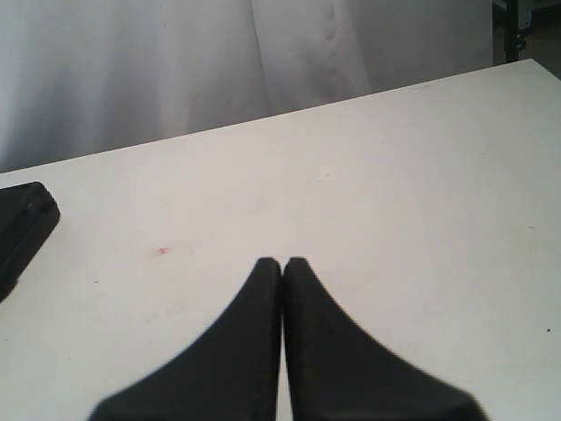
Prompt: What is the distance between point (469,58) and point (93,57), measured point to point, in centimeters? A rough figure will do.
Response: 67 centimeters.

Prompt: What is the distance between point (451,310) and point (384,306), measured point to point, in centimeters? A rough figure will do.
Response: 5 centimeters.

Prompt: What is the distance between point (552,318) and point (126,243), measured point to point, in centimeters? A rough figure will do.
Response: 40 centimeters.

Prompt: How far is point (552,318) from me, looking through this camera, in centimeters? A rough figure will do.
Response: 31 centimeters.

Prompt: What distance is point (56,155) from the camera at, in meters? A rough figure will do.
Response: 0.87 meters.

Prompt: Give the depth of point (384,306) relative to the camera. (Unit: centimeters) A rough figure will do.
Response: 35 centimeters.

